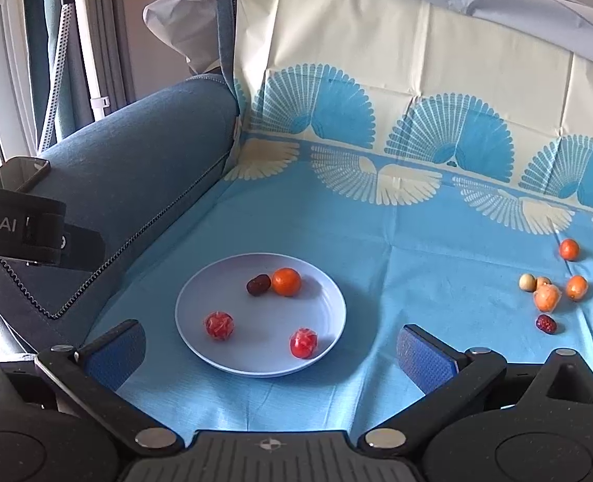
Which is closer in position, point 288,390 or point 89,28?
point 288,390

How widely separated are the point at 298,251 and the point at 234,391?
24.5cm

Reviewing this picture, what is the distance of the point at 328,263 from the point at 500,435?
19.27 inches

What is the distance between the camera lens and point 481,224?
24.48 inches

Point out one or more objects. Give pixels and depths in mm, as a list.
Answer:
- pale plate [217,360]: 390 mm
- blue cloth [431,259]: 550 mm
- dark date [259,284]: 479 mm

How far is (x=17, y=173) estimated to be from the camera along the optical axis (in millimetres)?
386

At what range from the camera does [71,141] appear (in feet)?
1.598

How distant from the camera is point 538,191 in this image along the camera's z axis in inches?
27.39

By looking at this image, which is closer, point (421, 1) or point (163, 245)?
point (163, 245)

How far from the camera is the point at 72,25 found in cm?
69.9

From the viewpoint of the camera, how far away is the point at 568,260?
53.8cm

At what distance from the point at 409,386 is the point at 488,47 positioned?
62.4 cm

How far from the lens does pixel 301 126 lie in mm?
771

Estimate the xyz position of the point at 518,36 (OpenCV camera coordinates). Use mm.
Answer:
(435, -388, 587)

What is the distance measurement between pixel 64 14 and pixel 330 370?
34.13 inches

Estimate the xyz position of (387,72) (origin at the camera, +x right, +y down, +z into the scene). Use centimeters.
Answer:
(18.0, -32.4, 69.1)

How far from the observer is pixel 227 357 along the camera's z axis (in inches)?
15.59

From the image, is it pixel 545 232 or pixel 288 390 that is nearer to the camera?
pixel 288 390
